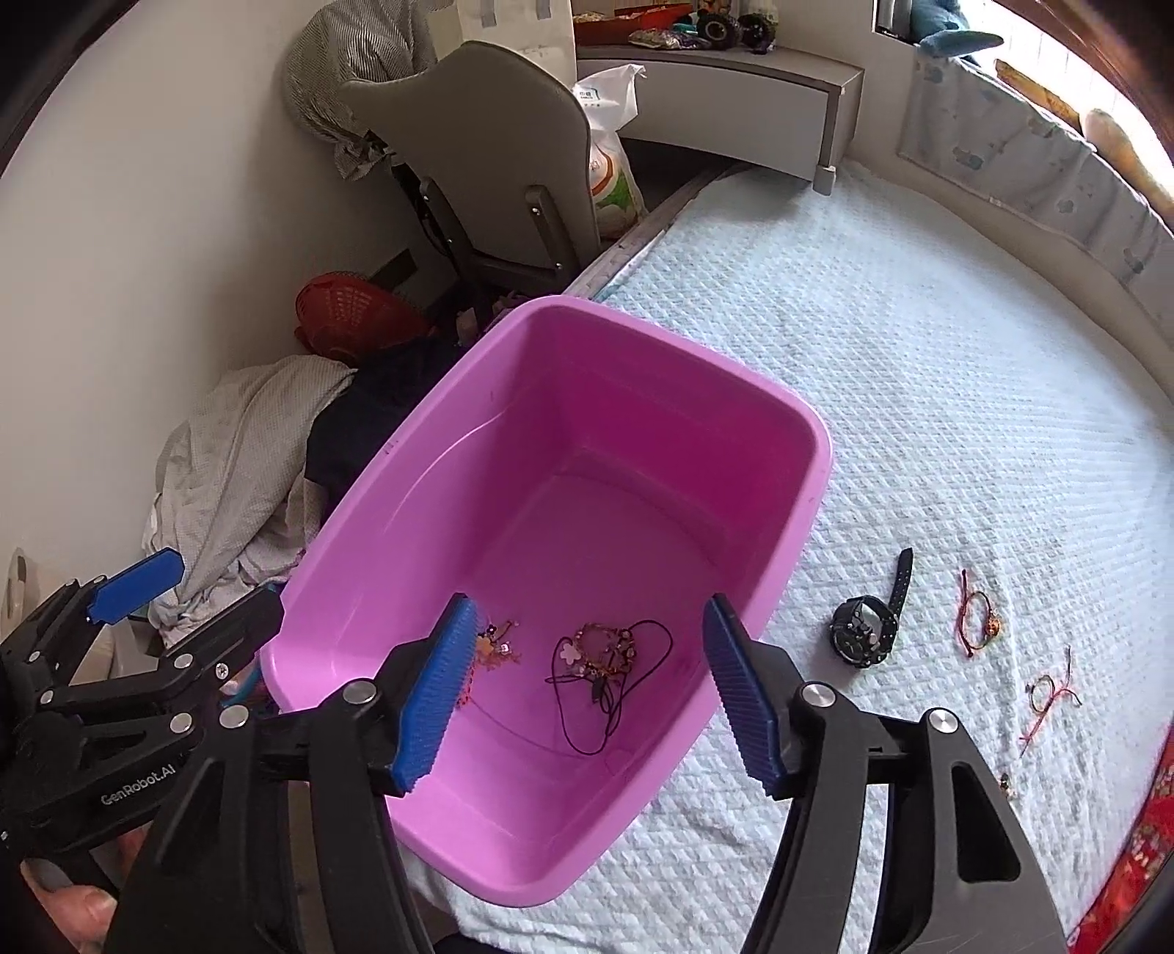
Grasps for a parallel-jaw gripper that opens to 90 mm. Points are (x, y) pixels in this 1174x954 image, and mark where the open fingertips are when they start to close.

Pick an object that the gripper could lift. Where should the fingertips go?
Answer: [[849, 587], [882, 671]]

